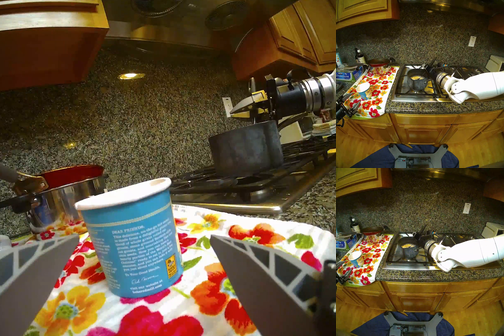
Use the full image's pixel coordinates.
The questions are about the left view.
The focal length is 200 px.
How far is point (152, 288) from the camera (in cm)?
15.1
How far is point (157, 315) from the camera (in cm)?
12.8
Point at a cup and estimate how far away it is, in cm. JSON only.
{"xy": [131, 241], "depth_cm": 14.5}
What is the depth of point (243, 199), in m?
0.312
